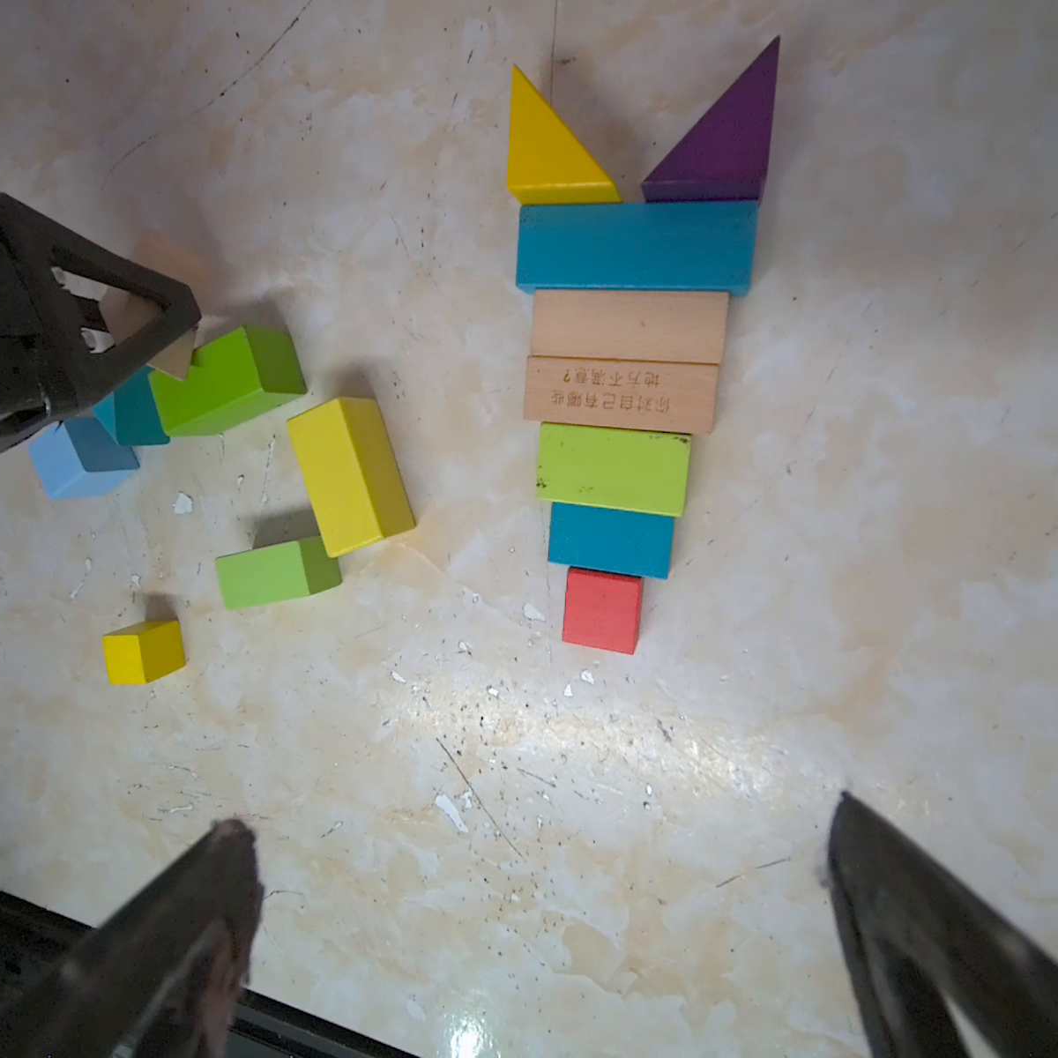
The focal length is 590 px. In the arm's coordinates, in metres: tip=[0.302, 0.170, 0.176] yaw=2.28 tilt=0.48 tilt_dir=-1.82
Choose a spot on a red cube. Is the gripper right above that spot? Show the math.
Red cube: at (602, 597)
Where the gripper would land: (660, 612)
Gap right in the image ≈ -0.023 m
Gap up in the image ≈ 0.007 m
Image right, in the arm's axes = (cos(yaw), sin(yaw)) = (cos(2.28), sin(2.28)) = (-0.651, 0.759)
Image up, in the arm's axes = (-sin(yaw), cos(yaw)) = (-0.759, -0.651)
Move = gap right × image right + gap up × image up = -0.023 × (-0.651, 0.759) + 0.007 × (-0.759, -0.651) = (0.010, -0.022) m
Target = tip + move = (0.302, 0.170) + (0.010, -0.022) = (0.312, 0.148) m
Distance to move = √(0.010² + (-0.022)²) = 0.024 m
Lined up (within 0.02 m)? 0.024 ≥ 0.02, so no
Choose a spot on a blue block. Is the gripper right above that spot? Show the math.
Blue block: at (637, 244)
Where the gripper would land: (660, 612)
Gap right in the image ≈ -0.010 m
Gap up in the image ≈ 0.135 m
Image right, in the arm's axes = (cos(yaw), sin(yaw)) = (cos(2.28), sin(2.28)) = (-0.651, 0.759)
Image up, in the arm's axes = (-sin(yaw), cos(yaw)) = (-0.759, -0.651)
Move = gap right × image right + gap up × image up = -0.010 × (-0.651, 0.759) + 0.135 × (-0.759, -0.651) = (-0.096, -0.095) m
Target = tip + move = (0.302, 0.170) + (-0.096, -0.095) = (0.206, 0.075) m
Distance to move = √((-0.096)² + (-0.095)²) = 0.135 m
Lined up (within 0.02 m)? 0.135 ≥ 0.02, so no
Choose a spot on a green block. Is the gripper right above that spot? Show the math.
Green block: at (602, 468)
Where the gripper would land: (660, 612)
Gap right in the image ≈ -0.023 m
Gap up in the image ≈ 0.056 m
Image right, in the arm's axes = (cos(yaw), sin(yaw)) = (cos(2.28), sin(2.28)) = (-0.651, 0.759)
Image up, in the arm's axes = (-sin(yaw), cos(yaw)) = (-0.759, -0.651)
Move = gap right × image right + gap up × image up = -0.023 × (-0.651, 0.759) + 0.056 × (-0.759, -0.651) = (-0.028, -0.054) m
Target = tip + move = (0.302, 0.170) + (-0.028, -0.054) = (0.274, 0.116) m
Distance to move = √((-0.028)² + (-0.054)²) = 0.061 m
Lined up (within 0.02 m)? 0.061 ≥ 0.02, so no
